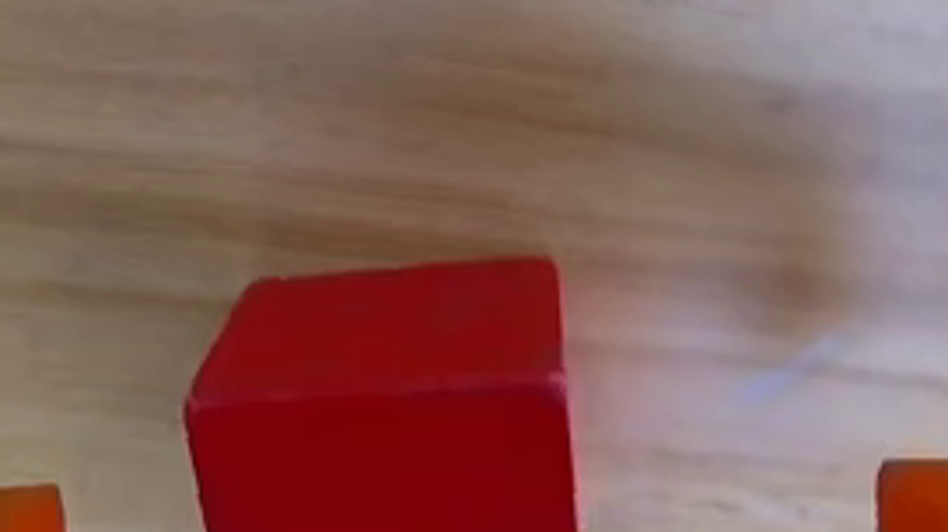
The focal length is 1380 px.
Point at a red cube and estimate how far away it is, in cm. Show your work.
Location: (393, 484)
Edges: (199, 505), (576, 476)
Apparent size = √((576 − 199)² + (505 − 476)²) = 378 px
Actual size ≈ 4.0 cm
Depth = focal length × actual size / apparent size = 1380 × 4.0 / 378 = 14.6 cm
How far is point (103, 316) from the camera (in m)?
0.183
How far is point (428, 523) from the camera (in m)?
0.145
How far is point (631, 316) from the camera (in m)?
0.177
